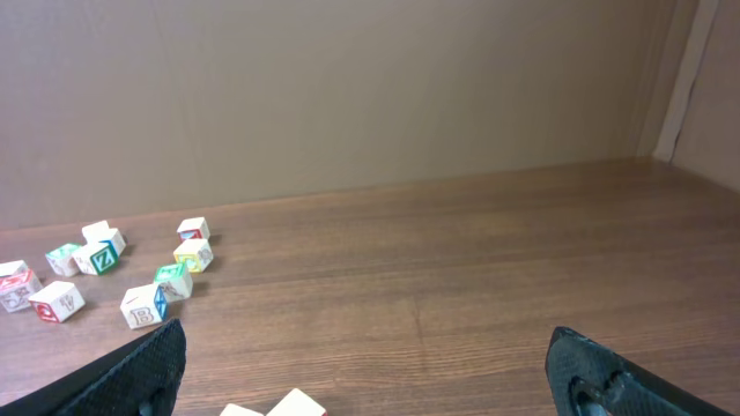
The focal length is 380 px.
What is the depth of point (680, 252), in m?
0.408
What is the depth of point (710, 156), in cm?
56.7
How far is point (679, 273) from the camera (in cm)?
38.0
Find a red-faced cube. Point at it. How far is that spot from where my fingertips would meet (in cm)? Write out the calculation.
Where the fingertips would meet: at (365, 344), depth ≈ 9.5 cm
Red-faced cube: at (58, 301), depth ≈ 39.2 cm
Forward = object depth - fingertip depth = 39.2 - 9.5 = 29.7 cm
Right of the fingertips ≈ -32.5 cm
Down from the fingertips ≈ 6.4 cm
Distance = √(forward² + right² + down²) = √(29.7² + (-32.5)² + 6.4²) = 44.5 cm
